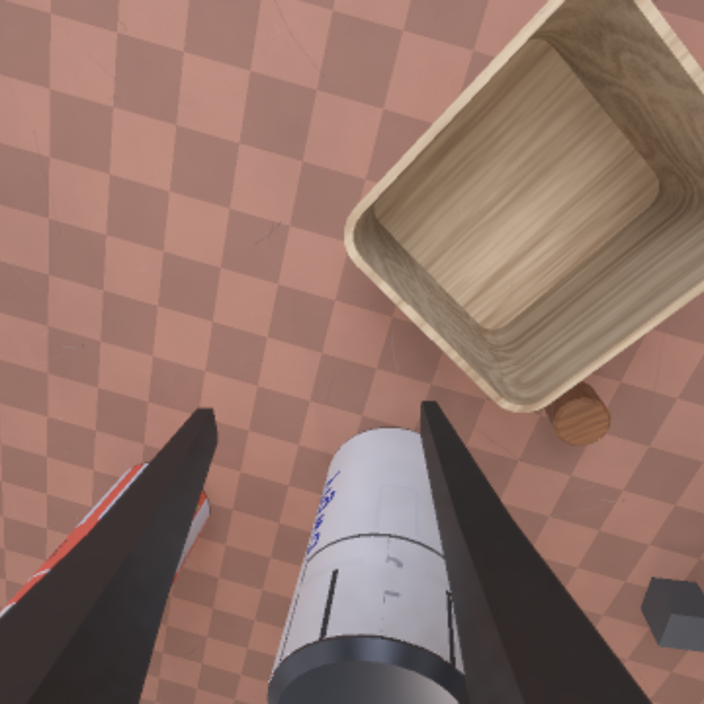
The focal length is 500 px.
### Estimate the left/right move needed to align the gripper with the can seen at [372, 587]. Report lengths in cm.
1.5 cm right.

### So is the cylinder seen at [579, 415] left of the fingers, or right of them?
Right.

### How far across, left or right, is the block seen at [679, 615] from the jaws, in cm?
16.9 cm right.

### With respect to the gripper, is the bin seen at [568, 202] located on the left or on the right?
Right.

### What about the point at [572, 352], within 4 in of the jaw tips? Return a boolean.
True

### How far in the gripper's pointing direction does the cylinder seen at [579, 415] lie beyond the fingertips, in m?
0.066 m.

